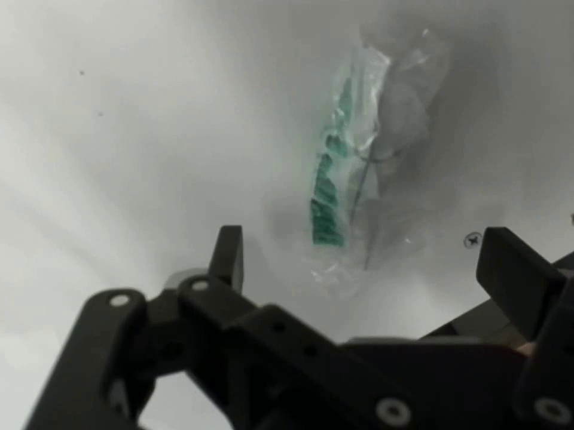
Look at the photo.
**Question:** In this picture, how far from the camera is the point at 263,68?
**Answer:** Around 0.144 m.

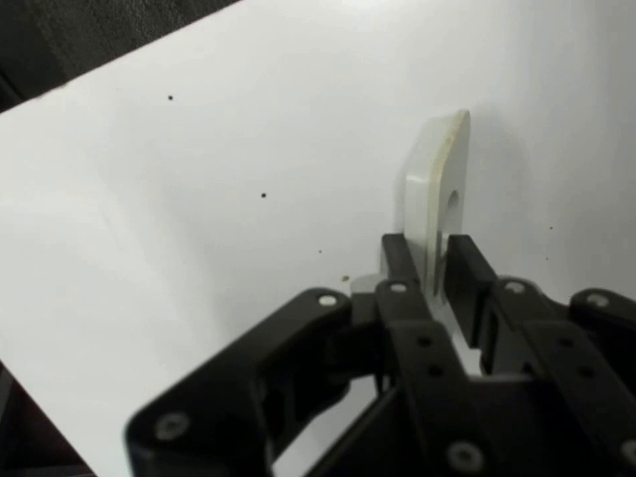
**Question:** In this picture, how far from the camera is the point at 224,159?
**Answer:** Around 0.179 m.

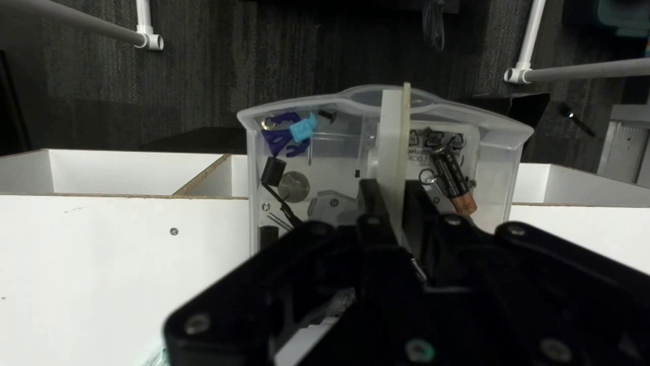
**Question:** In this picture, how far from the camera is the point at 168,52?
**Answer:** Around 1.071 m.

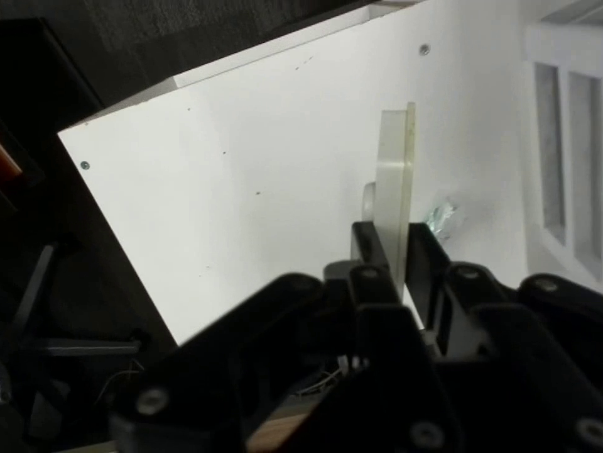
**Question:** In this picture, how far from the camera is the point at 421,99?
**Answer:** Around 0.370 m.

